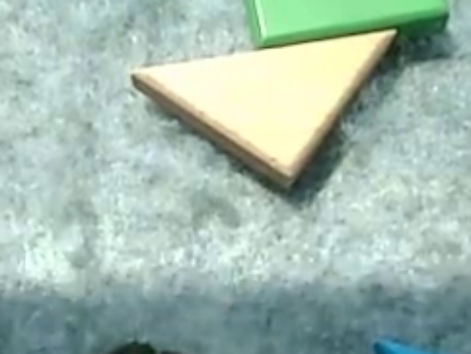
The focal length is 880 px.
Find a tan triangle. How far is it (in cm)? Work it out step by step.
Location: (269, 106)
Endpoints: (262, 49), (283, 185)
Size in pixels = √((283 − 262)² + (185 − 49)²) = 138 px
Physical size ≈ 2.5 cm
Distance from the camera = focal length × physical size / size in pixels = 880 × 2.5 / 138 = 15.9 cm
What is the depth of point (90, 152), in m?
0.163
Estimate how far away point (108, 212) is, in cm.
15.9
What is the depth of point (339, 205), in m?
0.158
